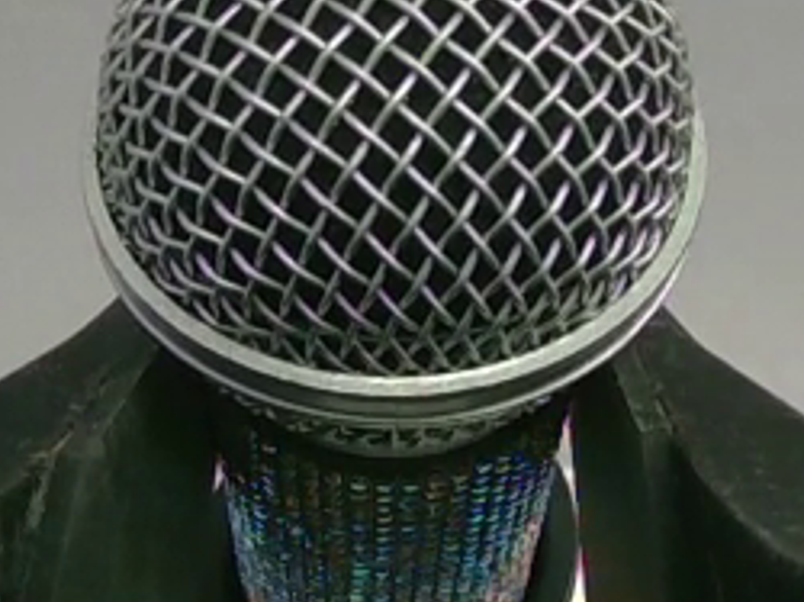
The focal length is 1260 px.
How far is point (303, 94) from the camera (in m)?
0.091
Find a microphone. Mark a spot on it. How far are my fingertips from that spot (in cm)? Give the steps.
Where the fingertips would meet: pixel (401, 277), depth ~ 14.9 cm
Microphone: pixel (400, 165), depth ~ 9.1 cm
Forward = object depth - fingertip depth = 9.1 - 14.9 = -5.8 cm
Right of the fingertips ~ 0.2 cm
Down from the fingertips ~ -1.5 cm
Distance = sqrt(forward**2 + right**2 + down**2) = sqrt((-5.8)**2 + 0.2**2 + (-1.5)**2) = 6.0 cm
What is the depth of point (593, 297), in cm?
9.9
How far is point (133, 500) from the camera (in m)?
0.101
